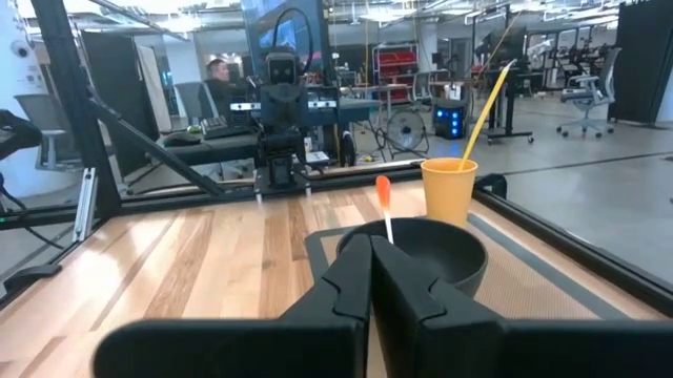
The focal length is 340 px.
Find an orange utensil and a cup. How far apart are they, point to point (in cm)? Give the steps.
Orange utensil: pixel (382, 180), depth ≈ 44.7 cm
Cup: pixel (447, 183), depth ≈ 48.5 cm
Offset across the image ≈ 9.8 cm
Depth offset = 48.5 − 44.7 = 3.8 cm
Distance = √(offset across the image² + depth offset²) = √(9.8² + 3.8²) = 10.5 cm
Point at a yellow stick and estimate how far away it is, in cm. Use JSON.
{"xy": [468, 148], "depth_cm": 47.6}
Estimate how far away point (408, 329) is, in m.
0.065
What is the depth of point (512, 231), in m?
0.517
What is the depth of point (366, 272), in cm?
7.8
